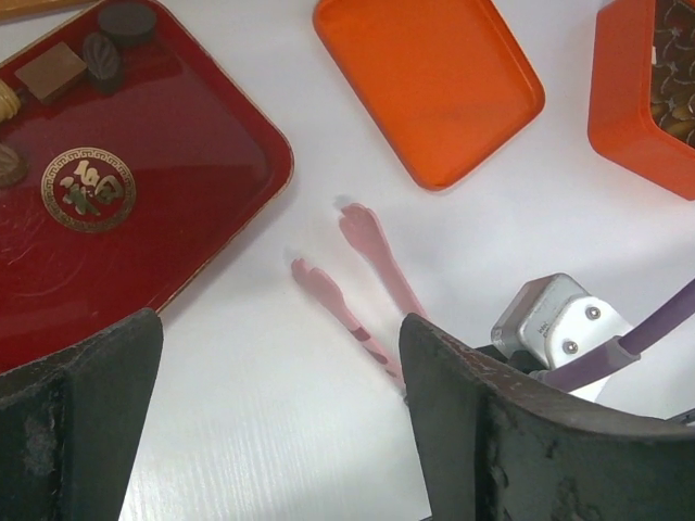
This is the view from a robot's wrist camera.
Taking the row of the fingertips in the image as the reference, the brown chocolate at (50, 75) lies above it.
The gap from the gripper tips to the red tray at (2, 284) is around 8 in.
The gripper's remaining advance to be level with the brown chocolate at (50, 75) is 7 in.
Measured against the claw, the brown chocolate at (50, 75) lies left.
